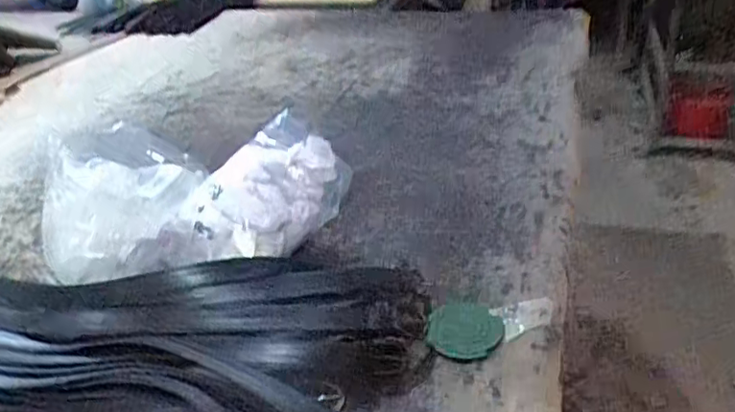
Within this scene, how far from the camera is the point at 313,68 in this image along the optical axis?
4.111 feet

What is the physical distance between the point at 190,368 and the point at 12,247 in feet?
1.370

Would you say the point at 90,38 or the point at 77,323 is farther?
the point at 90,38

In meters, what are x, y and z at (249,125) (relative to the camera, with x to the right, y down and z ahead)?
(-0.200, -0.138, 1.025)

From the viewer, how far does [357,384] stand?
0.522 meters

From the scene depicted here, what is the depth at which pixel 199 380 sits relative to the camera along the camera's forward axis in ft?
1.597

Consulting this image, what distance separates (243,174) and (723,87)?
8.110ft

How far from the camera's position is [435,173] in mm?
857

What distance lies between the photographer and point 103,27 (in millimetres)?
1624

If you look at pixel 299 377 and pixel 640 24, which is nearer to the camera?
pixel 299 377

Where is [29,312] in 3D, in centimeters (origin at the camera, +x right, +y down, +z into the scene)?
(-34.6, 11.0, 61.8)

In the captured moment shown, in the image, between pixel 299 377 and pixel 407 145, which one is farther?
pixel 407 145

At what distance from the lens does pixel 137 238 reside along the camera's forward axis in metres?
0.583

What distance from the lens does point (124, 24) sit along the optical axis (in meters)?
1.647

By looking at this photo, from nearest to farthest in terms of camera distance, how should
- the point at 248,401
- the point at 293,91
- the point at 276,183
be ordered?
1. the point at 248,401
2. the point at 276,183
3. the point at 293,91

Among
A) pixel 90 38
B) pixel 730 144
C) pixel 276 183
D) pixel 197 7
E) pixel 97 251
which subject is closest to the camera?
pixel 97 251

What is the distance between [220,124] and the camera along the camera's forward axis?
1044 millimetres

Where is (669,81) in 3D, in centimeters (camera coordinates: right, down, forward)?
(111.6, -45.9, 223.2)

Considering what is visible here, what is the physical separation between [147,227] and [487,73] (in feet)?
2.084

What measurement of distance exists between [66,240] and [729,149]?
222.7 centimetres

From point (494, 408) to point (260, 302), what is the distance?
0.733 feet

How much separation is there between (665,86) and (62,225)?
2202 mm

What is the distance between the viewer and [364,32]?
1420mm
